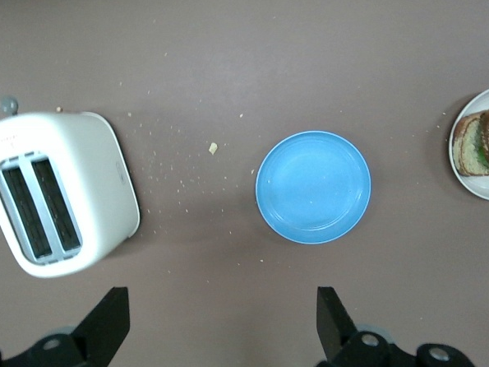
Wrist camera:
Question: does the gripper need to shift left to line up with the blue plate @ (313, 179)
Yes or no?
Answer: no

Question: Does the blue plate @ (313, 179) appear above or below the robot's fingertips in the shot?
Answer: In the shot, the blue plate @ (313, 179) is above the robot's fingertips.

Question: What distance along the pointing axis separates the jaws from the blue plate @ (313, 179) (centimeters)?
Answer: 40.2 cm from the fingertips.

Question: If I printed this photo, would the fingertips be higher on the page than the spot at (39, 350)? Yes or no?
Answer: Yes.

